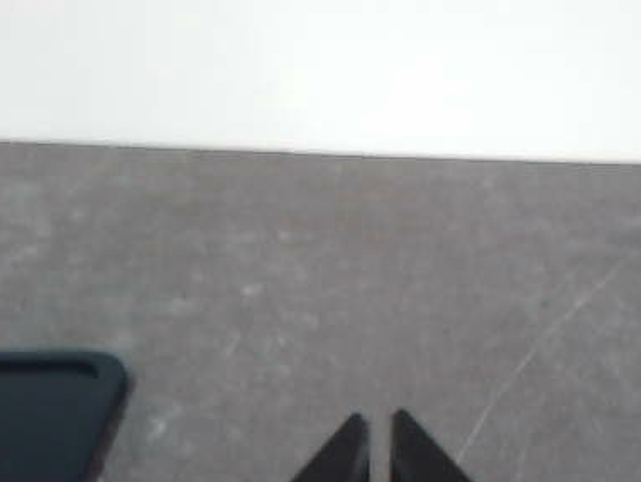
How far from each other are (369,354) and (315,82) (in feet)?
1.152

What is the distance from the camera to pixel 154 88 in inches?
27.87

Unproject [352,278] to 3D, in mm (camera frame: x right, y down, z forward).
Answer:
(21, 25, 503)

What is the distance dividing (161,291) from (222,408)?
0.127m

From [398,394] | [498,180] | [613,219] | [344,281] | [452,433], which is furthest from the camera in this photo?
[498,180]

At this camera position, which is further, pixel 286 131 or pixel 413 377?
pixel 286 131

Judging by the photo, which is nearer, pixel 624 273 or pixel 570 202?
pixel 624 273

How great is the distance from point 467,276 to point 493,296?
0.029 meters

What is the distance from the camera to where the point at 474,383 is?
1.298 ft

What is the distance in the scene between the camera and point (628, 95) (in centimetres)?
69.6

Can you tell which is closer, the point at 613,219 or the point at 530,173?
the point at 613,219

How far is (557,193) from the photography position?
66.0 centimetres

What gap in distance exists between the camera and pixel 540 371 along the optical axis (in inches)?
15.99

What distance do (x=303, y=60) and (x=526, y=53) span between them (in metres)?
0.202

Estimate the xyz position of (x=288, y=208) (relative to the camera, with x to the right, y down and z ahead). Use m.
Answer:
(-0.025, -0.025, 0.608)

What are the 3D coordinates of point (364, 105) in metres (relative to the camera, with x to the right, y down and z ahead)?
(0.041, -0.126, 0.708)

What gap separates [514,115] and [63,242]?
0.413m

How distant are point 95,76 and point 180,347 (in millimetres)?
372

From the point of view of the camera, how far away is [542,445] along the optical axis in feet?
1.151

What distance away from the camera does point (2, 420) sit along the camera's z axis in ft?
1.169

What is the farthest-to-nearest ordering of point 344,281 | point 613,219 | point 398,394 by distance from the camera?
1. point 613,219
2. point 344,281
3. point 398,394

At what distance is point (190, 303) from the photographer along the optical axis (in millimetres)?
467

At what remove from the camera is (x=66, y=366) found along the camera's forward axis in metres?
0.394
